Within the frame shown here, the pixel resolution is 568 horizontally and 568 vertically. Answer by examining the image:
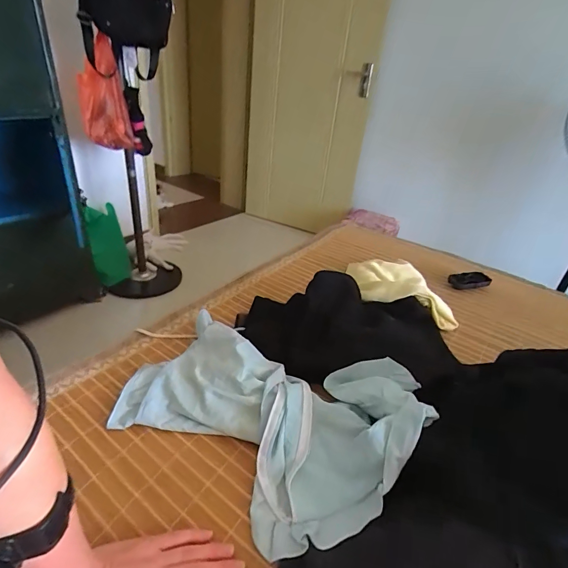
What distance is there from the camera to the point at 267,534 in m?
0.411

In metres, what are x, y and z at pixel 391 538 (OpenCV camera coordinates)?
(0.111, 0.262, 0.371)

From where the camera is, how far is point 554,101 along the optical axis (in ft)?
3.475

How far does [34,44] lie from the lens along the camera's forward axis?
105.7cm

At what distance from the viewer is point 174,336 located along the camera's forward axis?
0.684 m

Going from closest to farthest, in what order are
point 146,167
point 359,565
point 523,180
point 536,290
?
point 359,565 → point 536,290 → point 523,180 → point 146,167

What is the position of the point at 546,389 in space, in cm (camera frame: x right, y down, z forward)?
(30.0, 12.0, 41.3)

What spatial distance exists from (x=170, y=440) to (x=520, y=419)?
1.448 ft

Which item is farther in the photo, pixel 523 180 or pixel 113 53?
pixel 523 180

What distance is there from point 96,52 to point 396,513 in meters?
1.441

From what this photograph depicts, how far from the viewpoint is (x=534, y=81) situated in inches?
38.17

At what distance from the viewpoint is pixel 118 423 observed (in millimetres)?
508

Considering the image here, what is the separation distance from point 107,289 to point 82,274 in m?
0.121

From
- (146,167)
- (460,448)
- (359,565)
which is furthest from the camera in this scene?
(146,167)

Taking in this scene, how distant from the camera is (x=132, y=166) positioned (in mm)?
1473

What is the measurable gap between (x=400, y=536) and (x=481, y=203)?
1652mm

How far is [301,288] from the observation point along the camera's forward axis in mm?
881

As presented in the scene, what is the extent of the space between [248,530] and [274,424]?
0.124 metres

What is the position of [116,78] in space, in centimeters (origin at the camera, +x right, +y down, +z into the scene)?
(-58.4, -71.5, 126.0)

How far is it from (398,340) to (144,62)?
1.507 meters

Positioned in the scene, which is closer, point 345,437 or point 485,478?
point 485,478

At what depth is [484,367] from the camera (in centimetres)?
51.8

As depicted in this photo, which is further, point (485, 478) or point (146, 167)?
point (146, 167)
